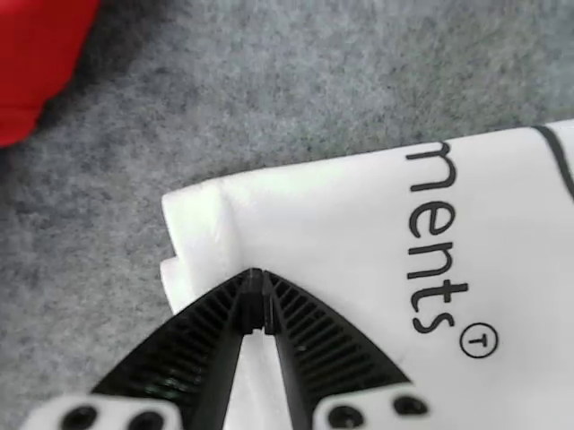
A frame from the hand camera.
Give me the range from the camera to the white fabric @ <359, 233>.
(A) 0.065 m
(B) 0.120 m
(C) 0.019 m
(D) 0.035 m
(B)
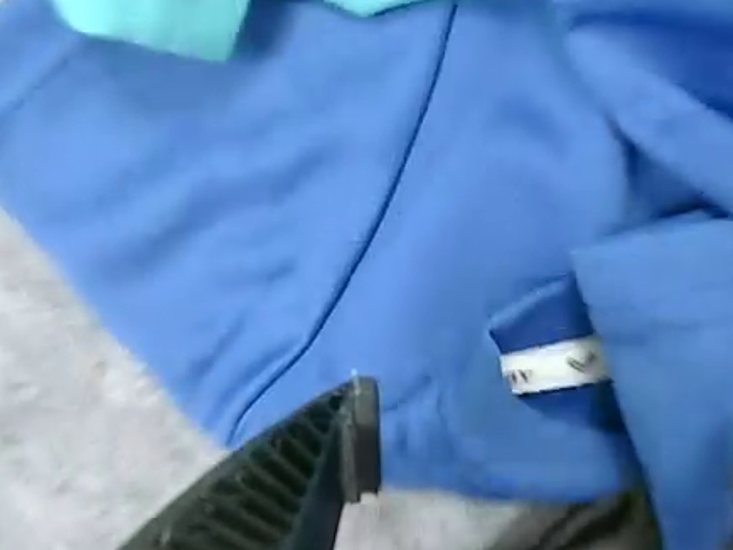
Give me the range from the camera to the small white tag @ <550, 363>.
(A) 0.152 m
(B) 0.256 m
(A)
